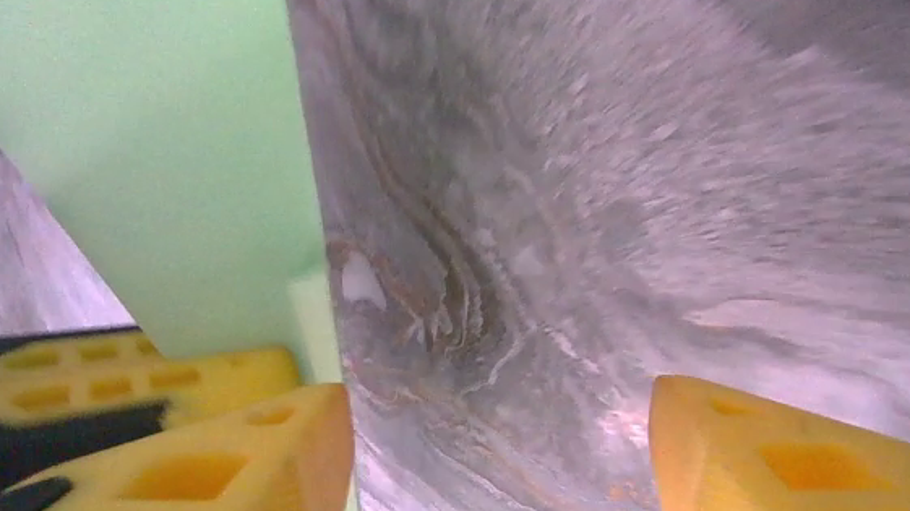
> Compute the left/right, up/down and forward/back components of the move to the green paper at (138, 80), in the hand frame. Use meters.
Move the gripper 0.062 meters left, 0.040 meters up and 0.036 meters forward.
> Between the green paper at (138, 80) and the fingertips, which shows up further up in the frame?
In the frame, the green paper at (138, 80) appears further up.
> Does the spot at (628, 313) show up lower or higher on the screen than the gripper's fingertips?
In the image, the spot at (628, 313) appears higher than the gripper's fingertips.
